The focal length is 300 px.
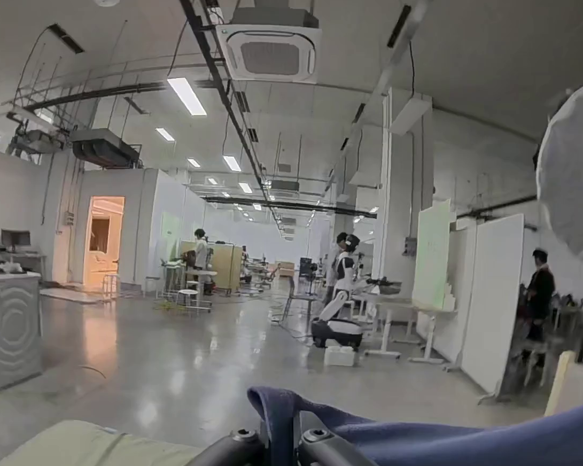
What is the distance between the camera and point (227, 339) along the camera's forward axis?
12.774ft

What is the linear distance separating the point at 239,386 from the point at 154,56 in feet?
20.060

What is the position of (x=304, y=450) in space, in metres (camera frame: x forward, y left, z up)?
(0.071, -0.004, -0.061)

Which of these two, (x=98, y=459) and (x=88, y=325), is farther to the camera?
(x=88, y=325)

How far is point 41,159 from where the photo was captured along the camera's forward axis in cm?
572.6

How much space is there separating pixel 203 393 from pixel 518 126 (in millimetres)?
8371

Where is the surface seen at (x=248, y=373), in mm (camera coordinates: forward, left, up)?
(2755, 421, -1381)

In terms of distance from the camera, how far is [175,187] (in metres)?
7.299

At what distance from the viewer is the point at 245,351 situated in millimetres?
3438

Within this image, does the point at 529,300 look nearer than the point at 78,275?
Yes

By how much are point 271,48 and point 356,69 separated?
3.460 m

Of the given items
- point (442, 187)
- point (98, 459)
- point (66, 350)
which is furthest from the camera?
point (442, 187)

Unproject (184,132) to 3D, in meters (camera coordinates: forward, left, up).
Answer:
(7.412, 2.721, 2.678)

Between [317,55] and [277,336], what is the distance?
368.9cm

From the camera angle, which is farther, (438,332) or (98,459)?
(438,332)

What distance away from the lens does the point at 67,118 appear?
226.53 inches

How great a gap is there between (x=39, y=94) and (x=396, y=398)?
353.41 inches

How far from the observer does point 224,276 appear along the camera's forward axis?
6.899 metres

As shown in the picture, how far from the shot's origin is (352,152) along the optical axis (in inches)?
297.72

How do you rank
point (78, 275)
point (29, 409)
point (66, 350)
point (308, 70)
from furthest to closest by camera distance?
1. point (78, 275)
2. point (308, 70)
3. point (66, 350)
4. point (29, 409)

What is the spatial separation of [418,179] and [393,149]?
82.7cm

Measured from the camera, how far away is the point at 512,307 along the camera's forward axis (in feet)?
7.374

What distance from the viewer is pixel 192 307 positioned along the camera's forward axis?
17.336 feet
